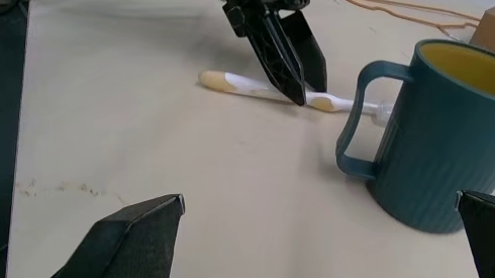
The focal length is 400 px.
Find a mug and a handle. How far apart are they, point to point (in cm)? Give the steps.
Mug: pixel (471, 107), depth ≈ 19.0 cm
Handle: pixel (359, 168), depth ≈ 25.0 cm
Gap in the image plane ≈ 5.4 cm
Depth gap = 25.0 − 19.0 = 6.0 cm
Total distance = √(gap in the image plane² + depth gap²) = √(5.4² + 6.0²) = 8.1 cm
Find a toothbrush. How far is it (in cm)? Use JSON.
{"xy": [226, 82], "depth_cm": 31.5}
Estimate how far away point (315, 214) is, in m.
0.243
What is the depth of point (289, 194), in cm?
25.2
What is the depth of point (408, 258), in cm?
23.0
